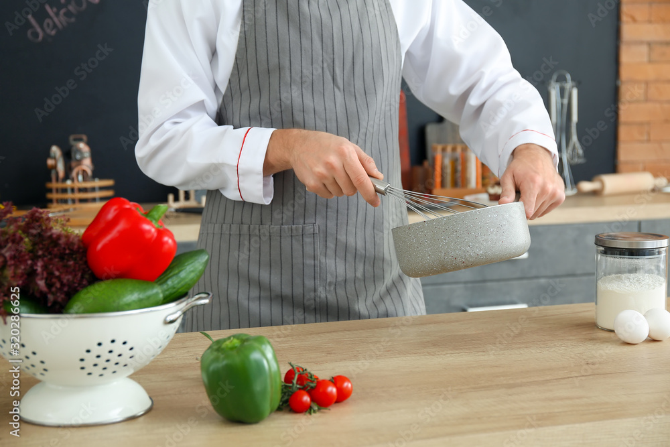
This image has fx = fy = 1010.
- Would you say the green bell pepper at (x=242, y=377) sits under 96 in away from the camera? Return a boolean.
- true
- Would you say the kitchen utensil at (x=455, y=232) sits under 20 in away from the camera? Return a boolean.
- false
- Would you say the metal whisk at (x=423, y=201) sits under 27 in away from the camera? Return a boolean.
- false
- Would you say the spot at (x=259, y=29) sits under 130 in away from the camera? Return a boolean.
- true
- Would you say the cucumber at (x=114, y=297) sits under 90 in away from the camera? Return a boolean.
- true
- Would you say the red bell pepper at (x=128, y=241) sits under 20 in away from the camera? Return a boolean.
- false
